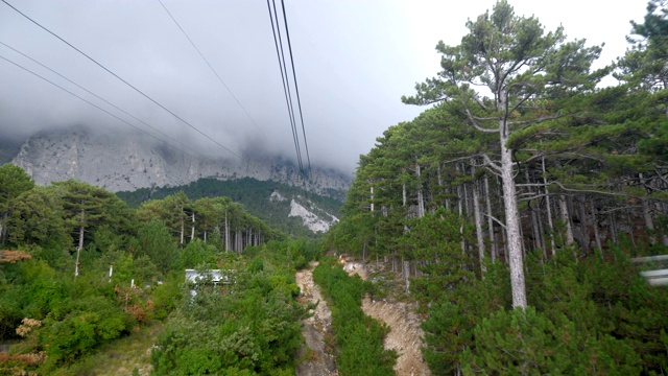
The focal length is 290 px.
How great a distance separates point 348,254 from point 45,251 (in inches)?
1210

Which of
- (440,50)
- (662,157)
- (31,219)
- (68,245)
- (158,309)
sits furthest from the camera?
(68,245)

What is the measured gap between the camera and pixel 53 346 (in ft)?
36.6

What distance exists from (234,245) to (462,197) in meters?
68.4

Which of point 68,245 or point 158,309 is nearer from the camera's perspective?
point 158,309

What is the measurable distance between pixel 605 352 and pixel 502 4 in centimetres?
1125

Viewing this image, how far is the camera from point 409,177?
21.4 m

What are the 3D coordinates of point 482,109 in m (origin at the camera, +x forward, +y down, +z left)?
(13.46, -3.60, -6.80)

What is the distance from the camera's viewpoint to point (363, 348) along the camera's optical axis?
12.9 meters

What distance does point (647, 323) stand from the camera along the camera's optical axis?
6078 millimetres

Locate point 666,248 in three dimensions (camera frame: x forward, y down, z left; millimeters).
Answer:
(7574, 1544, -8554)

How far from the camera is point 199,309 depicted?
13.2 metres

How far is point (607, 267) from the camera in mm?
7641

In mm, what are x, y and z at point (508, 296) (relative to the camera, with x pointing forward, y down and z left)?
(10078, 3699, -5986)

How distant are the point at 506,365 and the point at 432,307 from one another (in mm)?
4480

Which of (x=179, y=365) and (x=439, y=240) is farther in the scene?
(x=439, y=240)

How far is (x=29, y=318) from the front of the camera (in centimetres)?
1246

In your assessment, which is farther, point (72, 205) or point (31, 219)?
point (72, 205)

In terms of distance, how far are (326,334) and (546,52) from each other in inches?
716

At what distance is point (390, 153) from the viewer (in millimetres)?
23672

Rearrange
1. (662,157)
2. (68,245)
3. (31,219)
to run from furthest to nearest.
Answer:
(68,245) → (31,219) → (662,157)

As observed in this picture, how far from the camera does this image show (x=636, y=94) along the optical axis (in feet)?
35.4

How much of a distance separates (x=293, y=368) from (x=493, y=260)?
12.4 metres
